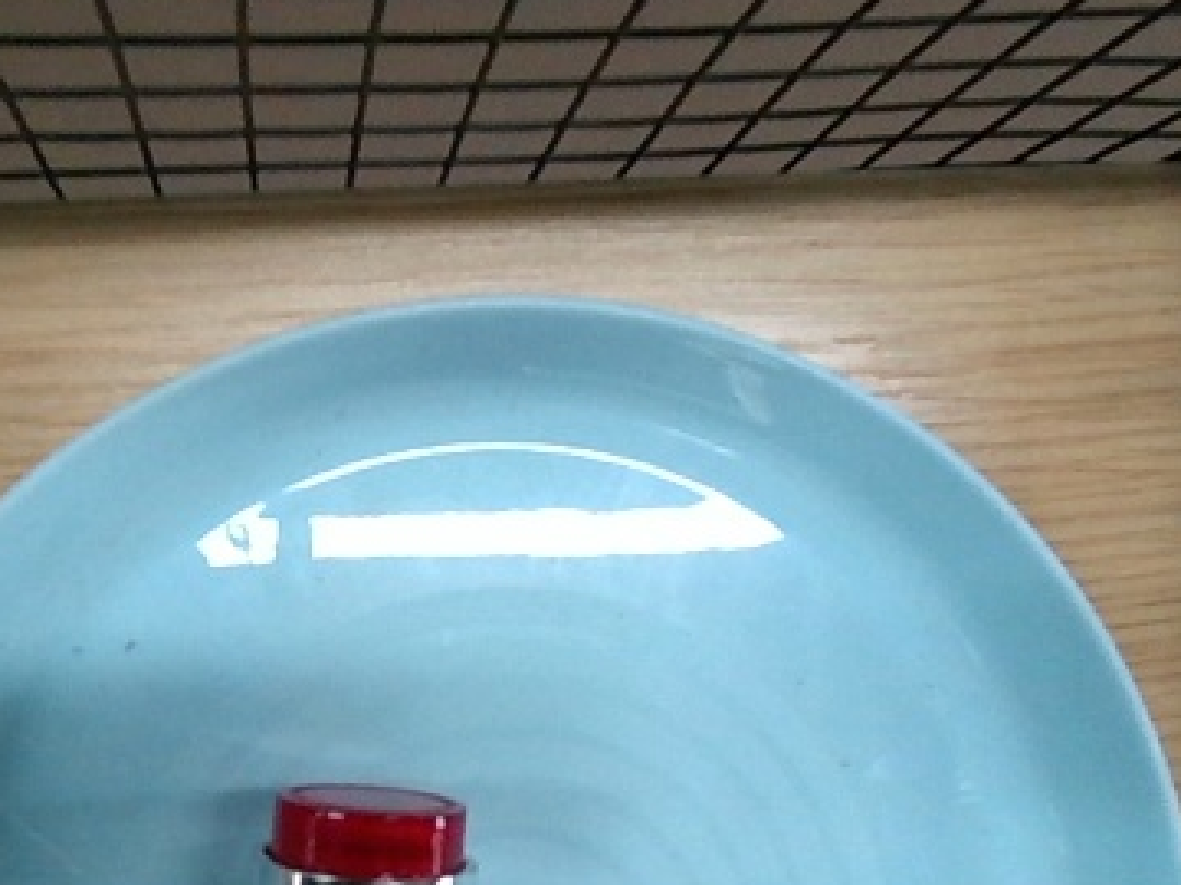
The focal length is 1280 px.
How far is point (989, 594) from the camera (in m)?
0.179
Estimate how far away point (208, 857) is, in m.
0.170
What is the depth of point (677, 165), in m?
0.185
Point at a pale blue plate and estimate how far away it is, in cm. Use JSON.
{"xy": [792, 739], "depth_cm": 18.3}
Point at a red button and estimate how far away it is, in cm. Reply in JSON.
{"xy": [349, 834], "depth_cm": 14.1}
